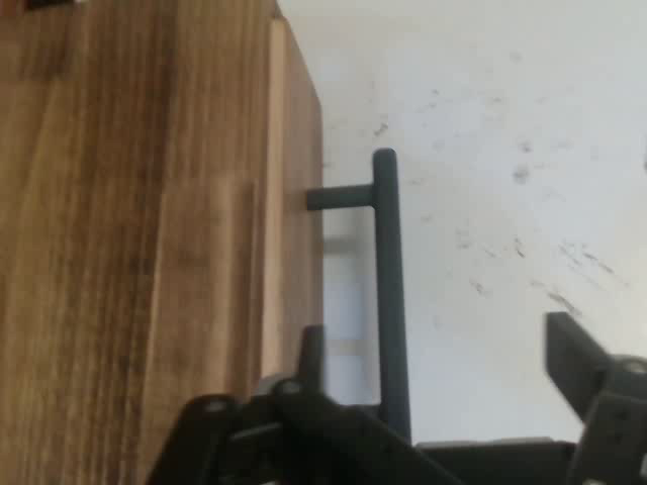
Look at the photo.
The distance between the camera and the handle seen at (x=387, y=284) comes out to 340 millimetres.
From the lens, the surface at (x=209, y=348) is about 275 millimetres away.
The camera is separated from the surface at (x=49, y=263) by 307 millimetres.
The surface at (x=87, y=282) sits 298 millimetres from the camera.
